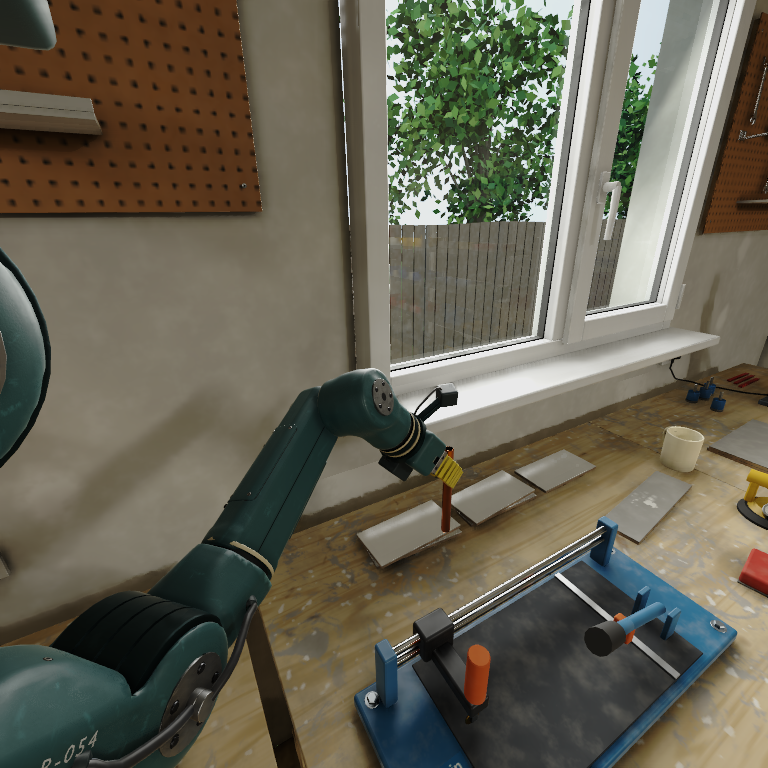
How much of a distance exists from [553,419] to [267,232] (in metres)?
1.105

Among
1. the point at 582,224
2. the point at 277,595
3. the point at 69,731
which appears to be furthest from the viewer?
the point at 582,224

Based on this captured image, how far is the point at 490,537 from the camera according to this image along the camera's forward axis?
833 millimetres

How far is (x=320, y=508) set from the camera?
0.994m

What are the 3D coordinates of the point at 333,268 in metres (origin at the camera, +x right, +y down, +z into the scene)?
(-0.103, -0.237, 0.809)

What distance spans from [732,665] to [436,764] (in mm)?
472

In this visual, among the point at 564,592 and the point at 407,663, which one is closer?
the point at 407,663

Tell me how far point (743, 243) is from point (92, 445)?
231.3 centimetres

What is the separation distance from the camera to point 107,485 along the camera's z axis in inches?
28.78

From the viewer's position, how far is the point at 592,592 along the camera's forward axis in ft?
2.219

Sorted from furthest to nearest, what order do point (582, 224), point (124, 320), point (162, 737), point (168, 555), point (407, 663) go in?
point (582, 224) → point (168, 555) → point (124, 320) → point (407, 663) → point (162, 737)

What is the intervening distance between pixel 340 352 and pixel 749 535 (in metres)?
0.945

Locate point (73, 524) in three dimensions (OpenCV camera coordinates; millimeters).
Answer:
(-569, 258, 724)

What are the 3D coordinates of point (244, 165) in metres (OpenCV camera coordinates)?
(-0.231, -0.362, 0.654)

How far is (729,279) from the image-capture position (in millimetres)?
1675

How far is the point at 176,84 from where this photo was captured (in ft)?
1.900

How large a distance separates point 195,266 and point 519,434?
1.057m

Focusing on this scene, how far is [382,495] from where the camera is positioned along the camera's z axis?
108.5 cm

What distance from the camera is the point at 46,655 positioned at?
195mm

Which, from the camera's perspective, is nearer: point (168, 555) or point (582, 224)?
point (168, 555)

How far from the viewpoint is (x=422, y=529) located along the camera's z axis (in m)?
0.836

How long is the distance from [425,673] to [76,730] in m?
0.499

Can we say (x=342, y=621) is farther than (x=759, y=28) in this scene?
No
